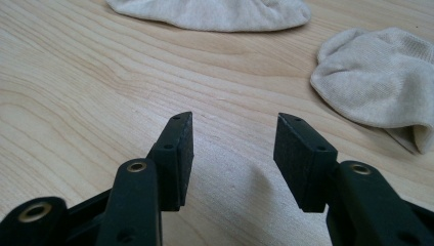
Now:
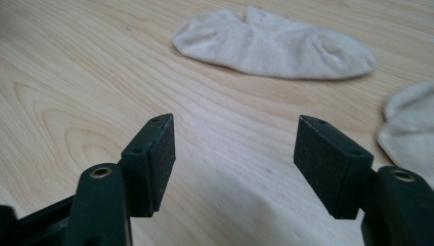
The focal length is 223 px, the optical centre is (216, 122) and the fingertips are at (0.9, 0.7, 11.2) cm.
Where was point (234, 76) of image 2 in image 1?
[172, 31]
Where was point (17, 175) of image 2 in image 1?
out of view
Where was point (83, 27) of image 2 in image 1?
out of view
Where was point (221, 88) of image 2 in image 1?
[158, 43]
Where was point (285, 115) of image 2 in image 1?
[222, 64]
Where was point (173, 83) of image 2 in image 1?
[105, 40]
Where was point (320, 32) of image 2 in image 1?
out of view
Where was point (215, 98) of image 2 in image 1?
[151, 53]
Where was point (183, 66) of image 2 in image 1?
[118, 23]
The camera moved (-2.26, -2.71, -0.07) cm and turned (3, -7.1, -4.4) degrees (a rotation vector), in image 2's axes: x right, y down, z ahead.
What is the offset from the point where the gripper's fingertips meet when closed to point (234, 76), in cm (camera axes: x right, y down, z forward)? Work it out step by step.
In image 1: (172, 31)
Lens distortion: small
Without the rotation = (172, 31) rotated by (-3, 7.1, 4.4) degrees = (207, 44)
Shift in y = 44 − 76 = -32 px
Pixels from centre = 44 − 122 = -78 px
Depth = (focal length × move down − pixels from centre × move ahead) / shift = (223 × (-2.71) − (-78) × (-0.07)) / (-32) = (-604.33 − 5.46) / (-32) = -609.79 / (-32) = 19.1 cm
Right of the camera = (x − centre x) × depth / focal length = (234 − 216) × 19.1 / 223 = 1.5 cm
Down from the camera = (y − centre y) × depth / focal length = (76 − 122) × 19.1 / 223 = -3.9 cm
Offset = (right, down, depth) − fingertips = (1.5, -3.9, 19.1) − (0.9, 0.7, 11.2) = (0.6, -4.6, 7.9) cm
Between the fingers? no
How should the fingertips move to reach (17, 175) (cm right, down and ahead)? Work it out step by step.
In image 1: out of view, so can't triangulate
Depth by eye ≈ 13.6 cm
Right of the camera = (x − centre x) × depth / focal length = (17 − 216) × 13.6 / 223 = -12.1 cm
Down from the camera = (y − centre y) × depth / focal length = (175 − 122) × 13.6 / 223 = 3.2 cm
Offset = (right, down, depth) − fingertips = (-12.1, 3.2, 13.6) − (0.9, 0.7, 11.2) = (-13.0, 2.5, 2.4) cm
Between the fingers? no
